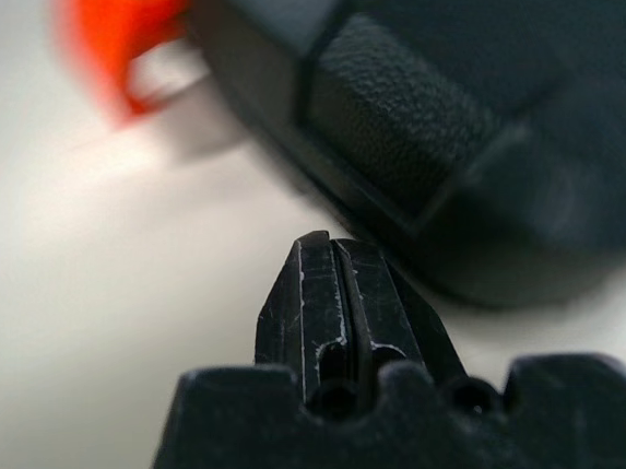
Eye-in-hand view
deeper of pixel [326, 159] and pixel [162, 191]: pixel [162, 191]
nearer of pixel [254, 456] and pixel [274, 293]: pixel [254, 456]
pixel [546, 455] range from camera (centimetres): 5
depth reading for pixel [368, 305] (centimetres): 7
